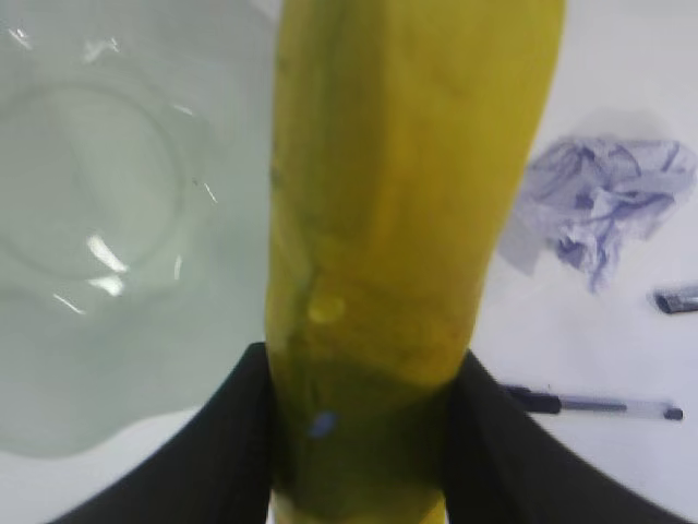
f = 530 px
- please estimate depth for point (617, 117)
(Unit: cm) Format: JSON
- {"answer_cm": 31}
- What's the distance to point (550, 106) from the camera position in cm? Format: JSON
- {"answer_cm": 30}
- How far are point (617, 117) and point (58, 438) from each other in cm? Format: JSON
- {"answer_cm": 34}
